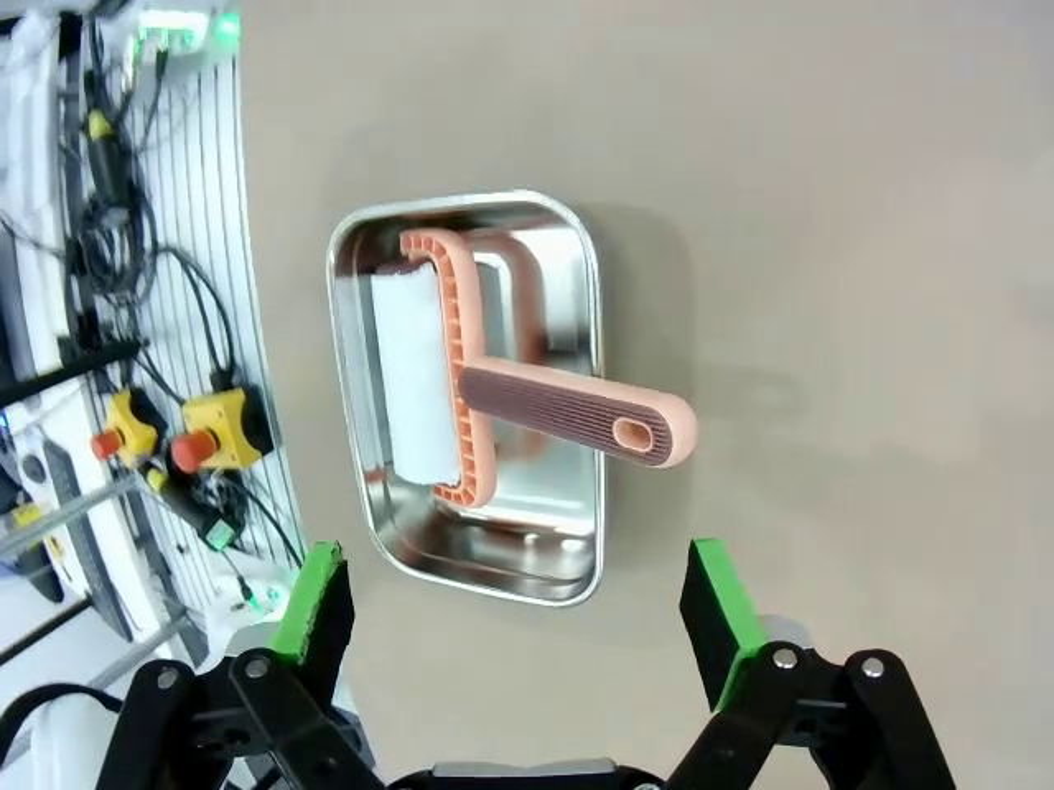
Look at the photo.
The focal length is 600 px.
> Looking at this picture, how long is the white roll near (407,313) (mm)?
approximately 101 mm
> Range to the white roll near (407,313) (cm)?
approximately 26.6 cm
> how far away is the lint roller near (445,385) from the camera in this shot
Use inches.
approximately 10.7 in
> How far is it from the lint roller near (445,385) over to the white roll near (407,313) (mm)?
approximately 38 mm
